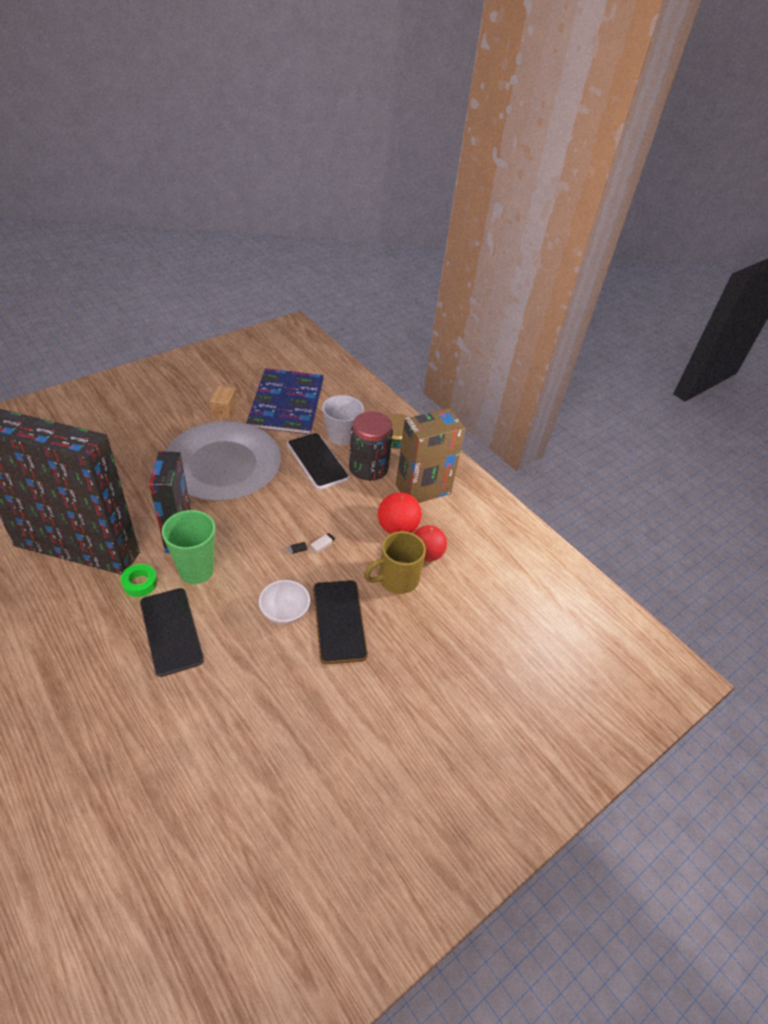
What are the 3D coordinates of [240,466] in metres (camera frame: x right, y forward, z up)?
(-0.290, 1.376, 0.092)

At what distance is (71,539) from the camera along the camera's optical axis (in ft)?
3.721

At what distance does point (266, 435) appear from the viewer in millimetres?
1427

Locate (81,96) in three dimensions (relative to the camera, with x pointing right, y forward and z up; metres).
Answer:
(-1.367, 3.075, 1.877)

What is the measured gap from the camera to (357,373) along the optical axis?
1.631m

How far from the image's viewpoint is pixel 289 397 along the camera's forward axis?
5.021 feet

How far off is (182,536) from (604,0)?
5.013 ft

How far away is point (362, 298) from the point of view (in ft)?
10.525

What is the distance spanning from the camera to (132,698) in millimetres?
1024

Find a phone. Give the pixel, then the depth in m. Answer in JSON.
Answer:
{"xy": [318, 461], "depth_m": 1.399}

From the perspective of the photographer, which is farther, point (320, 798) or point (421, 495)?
point (421, 495)

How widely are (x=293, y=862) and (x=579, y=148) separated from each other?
1.754 meters

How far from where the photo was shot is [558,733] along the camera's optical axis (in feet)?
3.423

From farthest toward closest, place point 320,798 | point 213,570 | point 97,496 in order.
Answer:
1. point 213,570
2. point 97,496
3. point 320,798

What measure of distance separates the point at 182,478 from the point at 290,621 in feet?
1.020

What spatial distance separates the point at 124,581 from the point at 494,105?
1.651 metres

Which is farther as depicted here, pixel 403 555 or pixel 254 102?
pixel 254 102

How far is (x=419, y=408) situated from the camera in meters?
2.677
